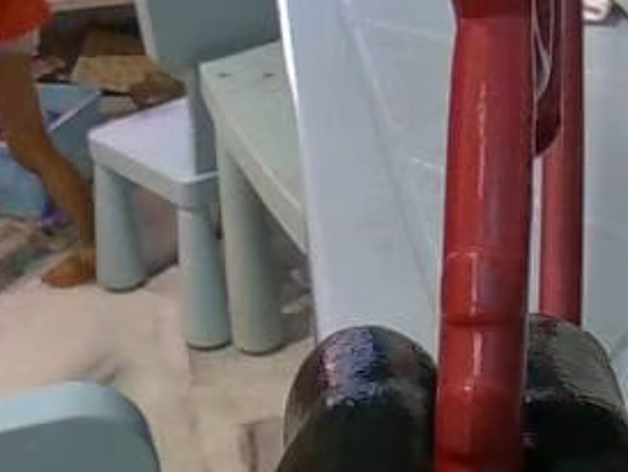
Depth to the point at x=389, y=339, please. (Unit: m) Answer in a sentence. In camera coordinates, the point at x=389, y=339 has a depth of 0.086 m.
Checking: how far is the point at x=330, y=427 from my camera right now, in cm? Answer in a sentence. Looking through the camera, the point at x=330, y=427 is about 6.9 cm away.
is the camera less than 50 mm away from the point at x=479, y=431 No
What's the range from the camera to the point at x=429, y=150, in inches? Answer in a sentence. From the lens, the point at x=429, y=150 is about 12.5 in away.
